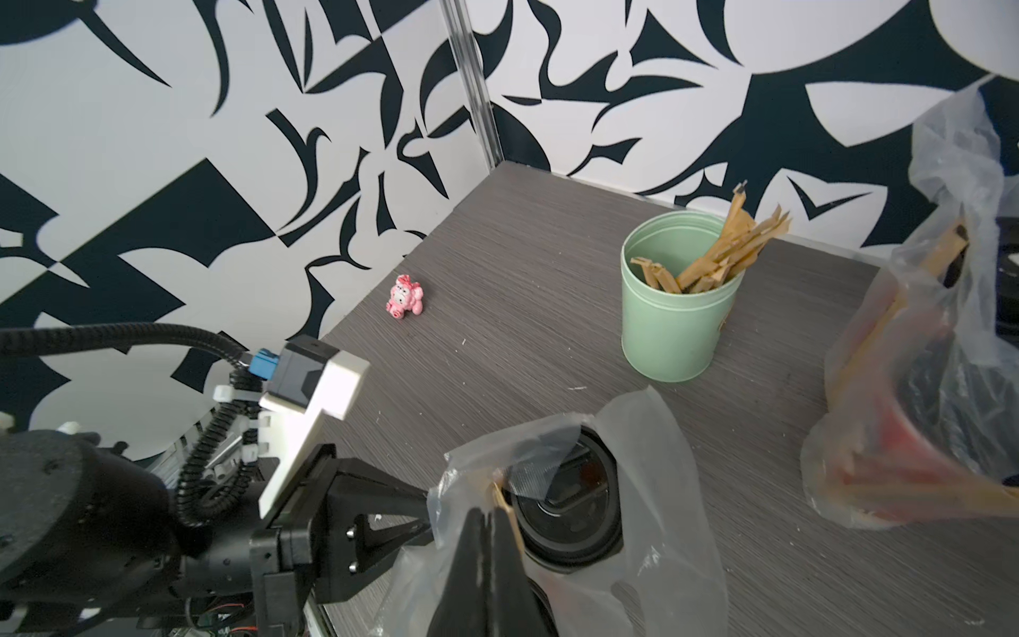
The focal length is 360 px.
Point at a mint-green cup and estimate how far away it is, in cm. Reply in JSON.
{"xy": [670, 324], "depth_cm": 34.4}
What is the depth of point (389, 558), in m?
0.230
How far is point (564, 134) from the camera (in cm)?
67.2
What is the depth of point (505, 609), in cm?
6.2
